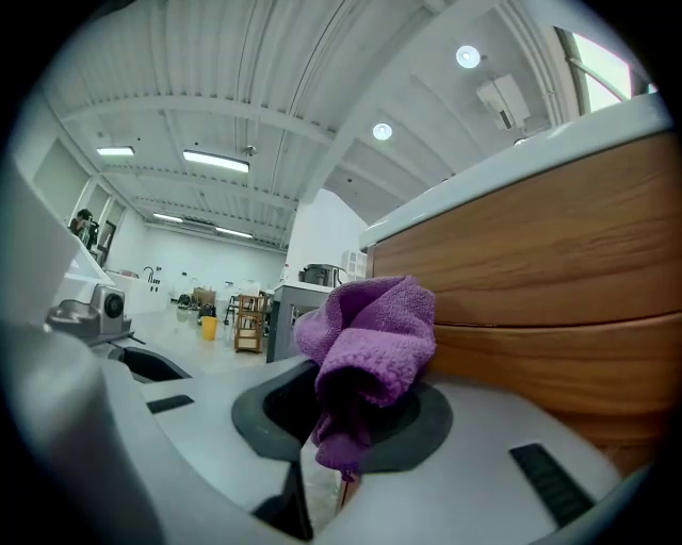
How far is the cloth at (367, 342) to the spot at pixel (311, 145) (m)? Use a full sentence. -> From the cloth at (367, 342) to the spot at pixel (311, 145) it is 2.94 meters.
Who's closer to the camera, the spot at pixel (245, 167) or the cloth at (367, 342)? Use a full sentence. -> Measured from the camera, the closer of the spot at pixel (245, 167) and the cloth at (367, 342) is the cloth at (367, 342).
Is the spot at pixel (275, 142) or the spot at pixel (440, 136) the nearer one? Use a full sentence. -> Out of the spot at pixel (275, 142) and the spot at pixel (440, 136), closest to the camera is the spot at pixel (275, 142).
